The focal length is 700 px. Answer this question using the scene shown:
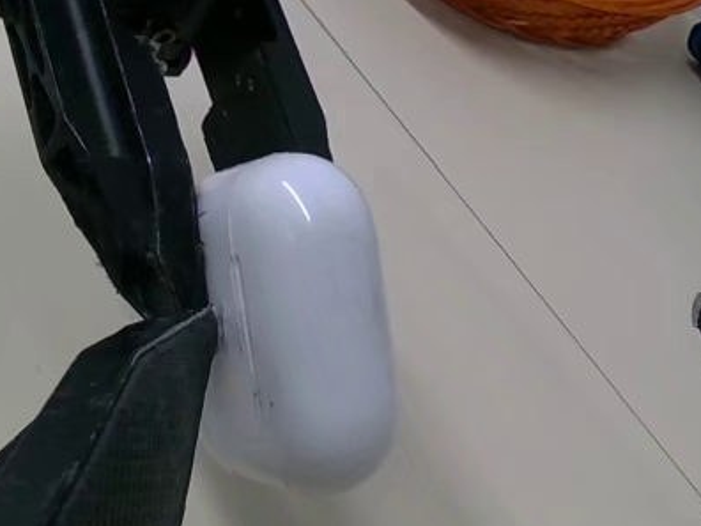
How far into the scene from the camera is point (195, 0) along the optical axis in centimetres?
15.8

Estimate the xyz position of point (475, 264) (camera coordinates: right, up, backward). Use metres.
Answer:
(0.066, -0.001, -0.364)

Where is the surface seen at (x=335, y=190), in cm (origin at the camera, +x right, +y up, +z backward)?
(-0.3, 1.2, -11.8)

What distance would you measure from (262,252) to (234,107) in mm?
66

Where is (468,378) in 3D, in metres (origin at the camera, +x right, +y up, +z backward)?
(0.054, -0.052, -0.316)

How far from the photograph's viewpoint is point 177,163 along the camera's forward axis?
11.8 centimetres

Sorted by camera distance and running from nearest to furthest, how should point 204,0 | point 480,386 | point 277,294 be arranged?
1. point 277,294
2. point 204,0
3. point 480,386

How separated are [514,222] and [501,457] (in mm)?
150

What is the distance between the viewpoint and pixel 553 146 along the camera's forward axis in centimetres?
45.0

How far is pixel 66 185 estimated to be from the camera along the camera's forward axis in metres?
0.118

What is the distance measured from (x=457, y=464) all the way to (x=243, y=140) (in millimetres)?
179

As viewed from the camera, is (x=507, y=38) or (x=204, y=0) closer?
(x=204, y=0)

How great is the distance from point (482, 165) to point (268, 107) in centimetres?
28.4

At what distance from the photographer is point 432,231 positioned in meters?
0.374

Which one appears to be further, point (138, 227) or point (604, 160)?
point (604, 160)

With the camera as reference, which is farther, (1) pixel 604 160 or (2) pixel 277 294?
(1) pixel 604 160

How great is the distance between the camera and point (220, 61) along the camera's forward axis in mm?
168

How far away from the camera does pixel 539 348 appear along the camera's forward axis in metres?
0.337

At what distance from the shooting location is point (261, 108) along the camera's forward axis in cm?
15.8

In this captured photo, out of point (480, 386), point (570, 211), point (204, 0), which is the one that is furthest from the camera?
point (570, 211)

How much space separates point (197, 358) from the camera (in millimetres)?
96

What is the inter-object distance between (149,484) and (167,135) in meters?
0.062

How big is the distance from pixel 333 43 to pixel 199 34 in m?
0.315
